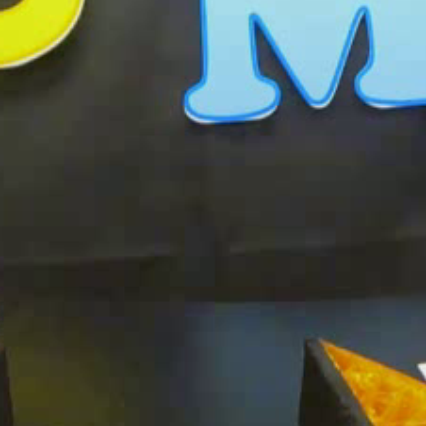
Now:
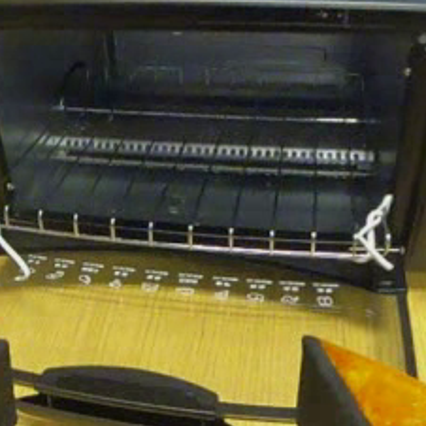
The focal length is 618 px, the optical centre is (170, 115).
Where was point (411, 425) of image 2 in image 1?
on the gripper
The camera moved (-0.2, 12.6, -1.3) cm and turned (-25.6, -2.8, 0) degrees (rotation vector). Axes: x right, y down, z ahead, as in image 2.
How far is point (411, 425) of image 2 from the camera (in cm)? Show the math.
Match in image 1: it moves with the camera, so can't triangulate
Depth: about 9.6 cm
